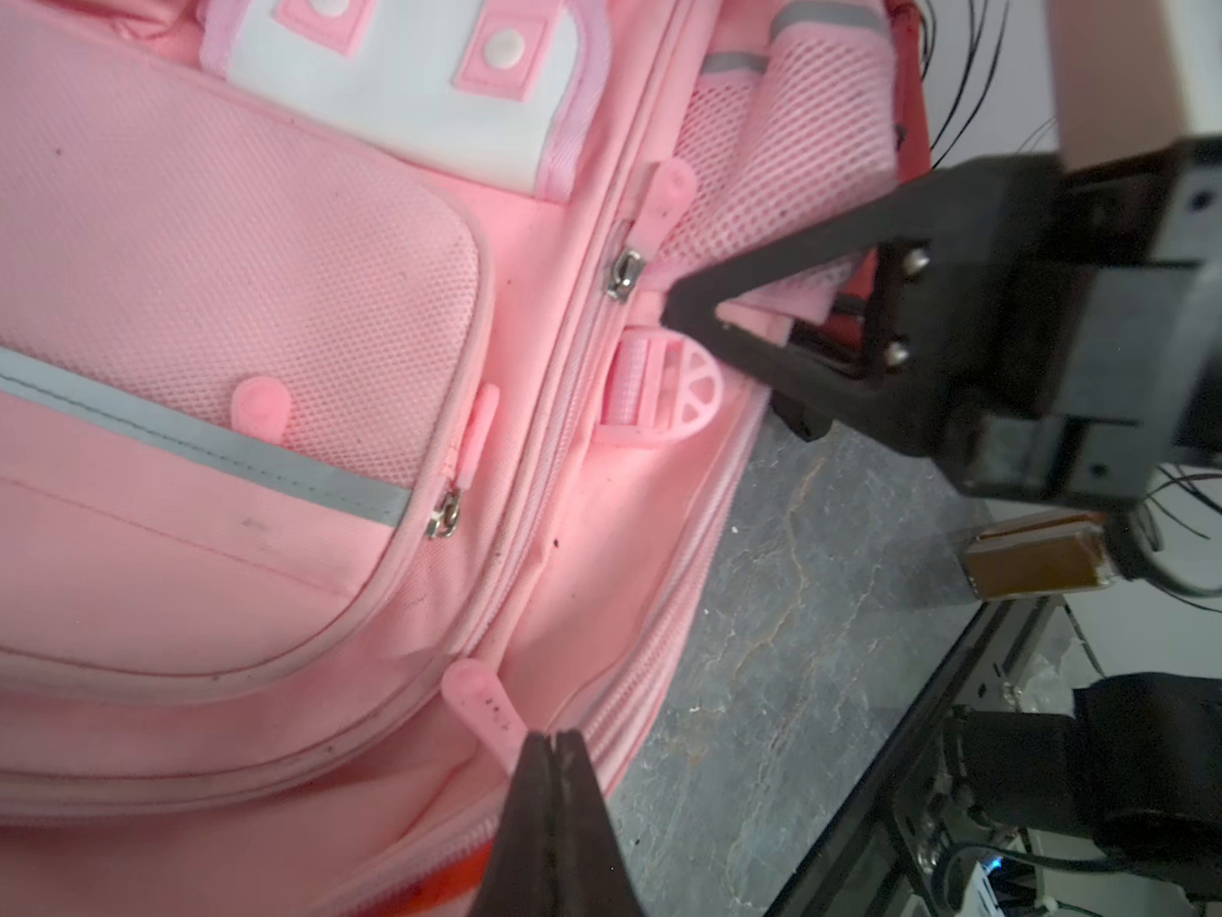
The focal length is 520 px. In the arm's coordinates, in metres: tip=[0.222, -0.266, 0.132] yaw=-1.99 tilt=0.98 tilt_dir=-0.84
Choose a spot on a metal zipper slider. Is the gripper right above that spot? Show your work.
Metal zipper slider: at (670, 195)
Going straight down, the gripper lands at: (437, 731)
Error right in the image ~ 0.036 m
Error up in the image ~ 0.138 m
Image right, in the arm's axes = (cos(yaw), sin(yaw)) = (cos(-1.99), sin(-1.99)) = (-0.407, -0.913)
Image up, in the arm's axes = (-sin(yaw), cos(yaw)) = (0.913, -0.407)
Move = error right * image right + error up * image up = 0.036 * (-0.407, -0.913) + 0.138 * (0.913, -0.407) = (0.111, -0.089) m
New position = tip + move = (0.222, -0.266) + (0.111, -0.089) = (0.333, -0.355) m
Distance to move = sqrt(0.111**2 + (-0.089)**2) = 0.142 m
Lined up (within 0.02 m)? 0.142 >= 0.02, so no
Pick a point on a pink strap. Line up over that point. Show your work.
Pink strap: at (501, 61)
Going straight down, the gripper lands at: (437, 731)
Error right in the image ~ -0.014 m (measured in the arm's xy plane; from this camera angle, the point appears right of the landing spot)
Error up in the image ~ 0.178 m
Image right, in the arm's axes = (cos(yaw), sin(yaw)) = (cos(-1.99), sin(-1.99)) = (-0.407, -0.913)
Image up, in the arm's axes = (-sin(yaw), cos(yaw)) = (0.913, -0.407)
Move = error right * image right + error up * image up = -0.014 * (-0.407, -0.913) + 0.178 * (0.913, -0.407) = (0.168, -0.060) m
New position = tip + move = (0.222, -0.266) + (0.168, -0.060) = (0.390, -0.326) m
Distance to move = sqrt(0.168**2 + (-0.060)**2) = 0.178 m
Lined up before moving (within 0.02 m)? 0.178 >= 0.02, so no
